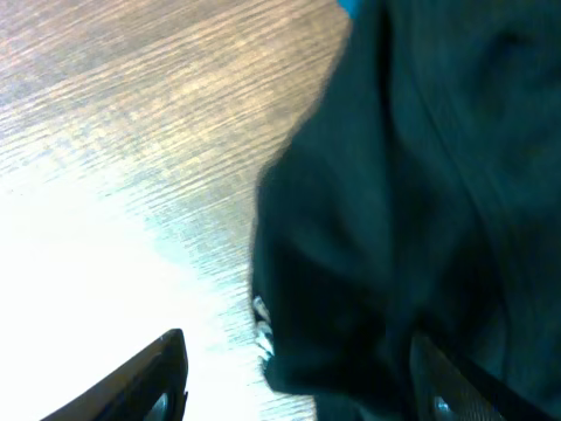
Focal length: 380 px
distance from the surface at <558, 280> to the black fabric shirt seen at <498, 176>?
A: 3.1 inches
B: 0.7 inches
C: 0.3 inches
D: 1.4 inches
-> D
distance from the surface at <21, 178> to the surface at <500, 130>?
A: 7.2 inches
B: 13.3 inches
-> A
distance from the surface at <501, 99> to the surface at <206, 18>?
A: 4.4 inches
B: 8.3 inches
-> A
